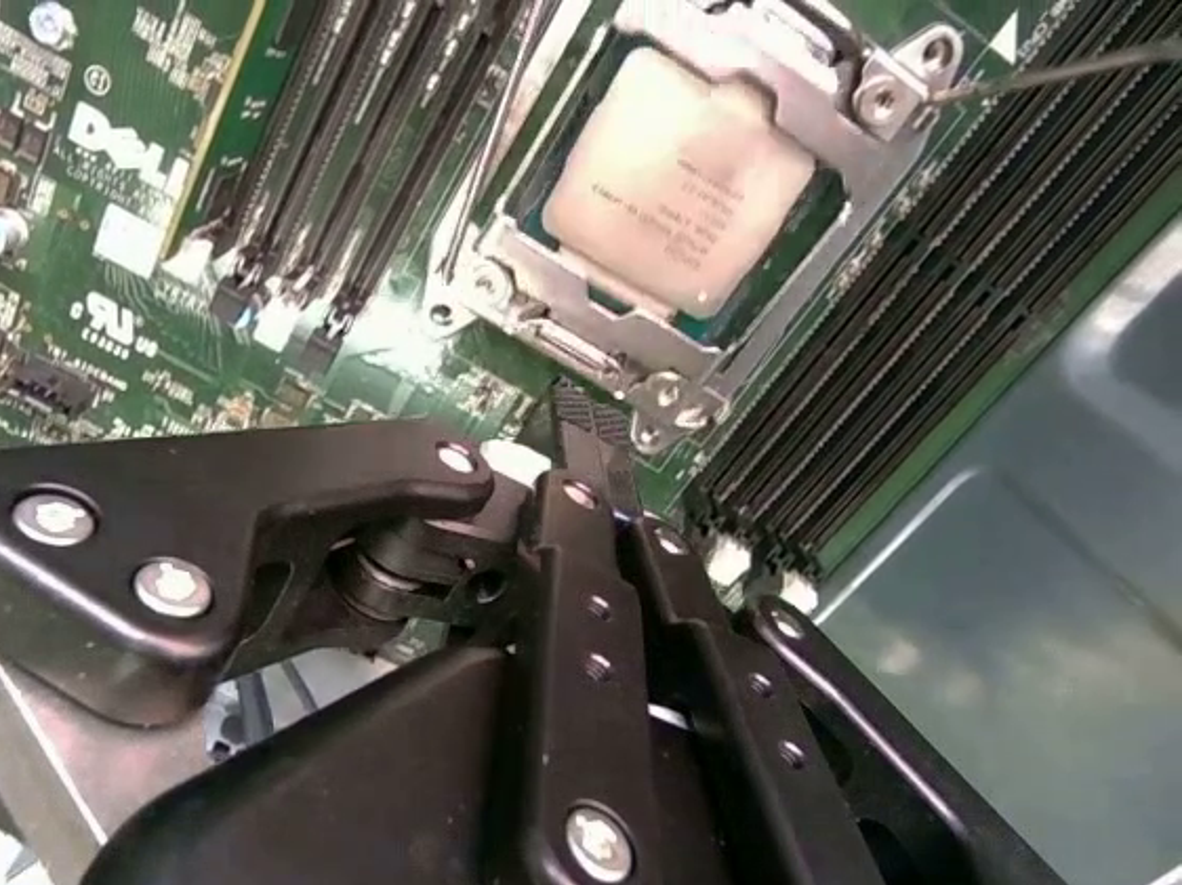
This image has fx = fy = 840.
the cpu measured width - 4.3 centimetres
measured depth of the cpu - 16.2 centimetres
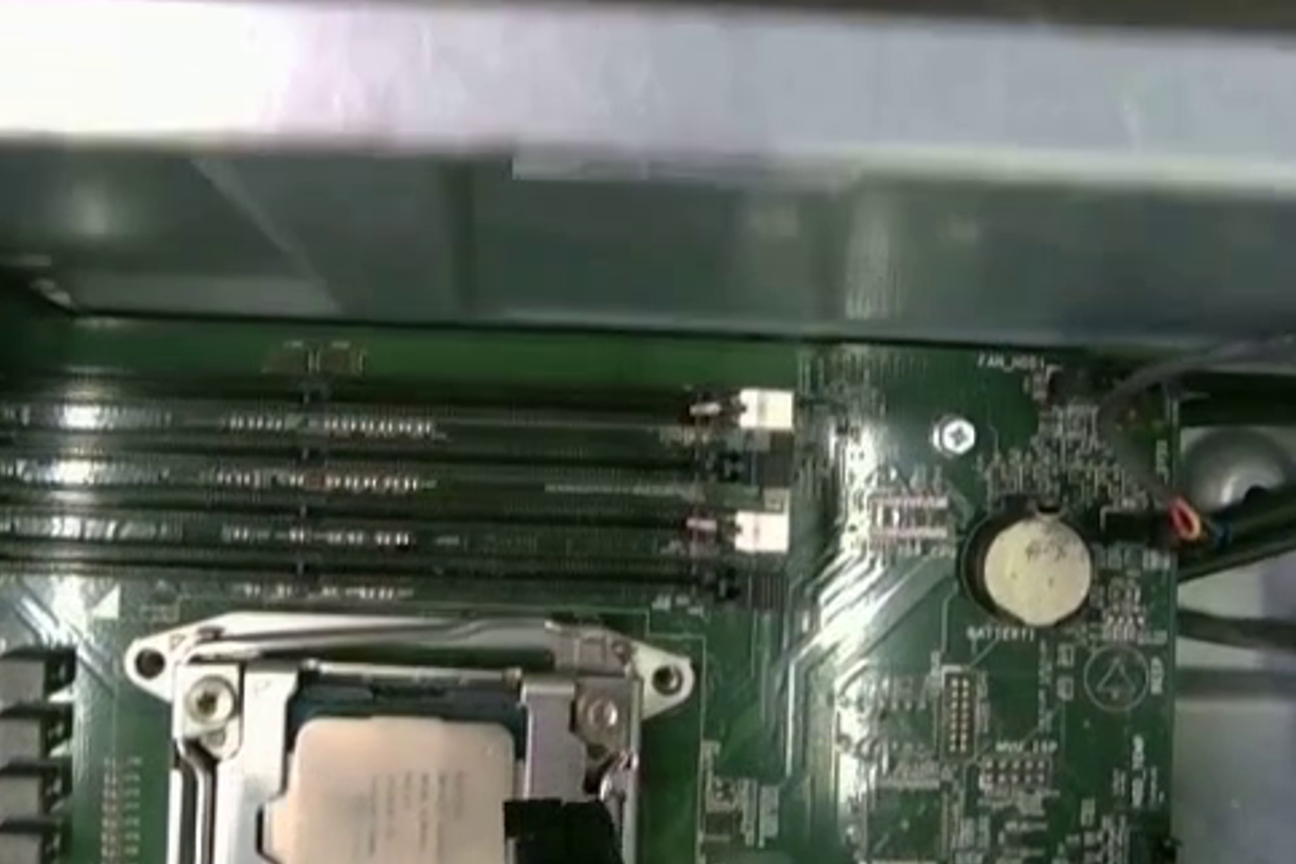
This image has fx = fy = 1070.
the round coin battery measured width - 2.3 centimetres
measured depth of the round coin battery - 19.2 centimetres
